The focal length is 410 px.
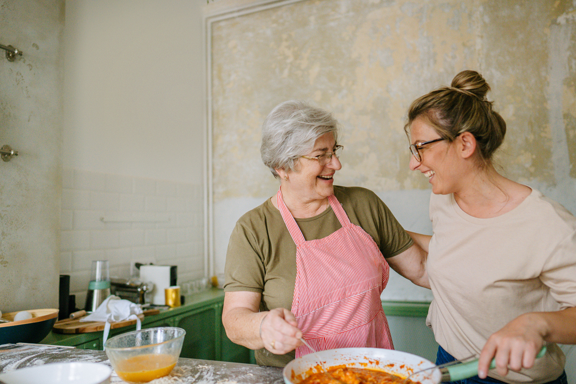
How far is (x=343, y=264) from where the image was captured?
65.3 inches

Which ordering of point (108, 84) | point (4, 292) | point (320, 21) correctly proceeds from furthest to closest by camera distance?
point (320, 21)
point (108, 84)
point (4, 292)

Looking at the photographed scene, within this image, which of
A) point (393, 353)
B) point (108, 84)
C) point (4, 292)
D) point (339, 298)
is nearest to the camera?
point (393, 353)

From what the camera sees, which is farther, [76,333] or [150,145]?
[150,145]

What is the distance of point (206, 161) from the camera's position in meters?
4.07

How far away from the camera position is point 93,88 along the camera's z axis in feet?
9.46

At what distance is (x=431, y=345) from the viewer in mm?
3156

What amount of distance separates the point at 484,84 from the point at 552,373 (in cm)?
101

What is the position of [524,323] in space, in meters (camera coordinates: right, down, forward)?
(0.59, 0.33, 1.03)

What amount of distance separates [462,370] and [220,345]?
8.61 ft

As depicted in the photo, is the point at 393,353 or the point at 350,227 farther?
the point at 350,227

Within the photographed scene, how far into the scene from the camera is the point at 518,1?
3024 millimetres

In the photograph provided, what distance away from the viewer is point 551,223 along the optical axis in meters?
1.22

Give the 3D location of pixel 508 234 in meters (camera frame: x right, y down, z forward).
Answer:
(0.71, 0.14, 1.32)

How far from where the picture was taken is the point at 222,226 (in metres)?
4.02

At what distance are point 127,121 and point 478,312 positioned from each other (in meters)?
2.76

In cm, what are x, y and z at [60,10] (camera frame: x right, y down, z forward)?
(-132, -106, 240)

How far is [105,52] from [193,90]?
42.3 inches

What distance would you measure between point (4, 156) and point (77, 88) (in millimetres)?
865

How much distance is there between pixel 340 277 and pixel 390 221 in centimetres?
40

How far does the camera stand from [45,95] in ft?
7.49

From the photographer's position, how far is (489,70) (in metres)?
3.08

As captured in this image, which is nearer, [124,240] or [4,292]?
[4,292]
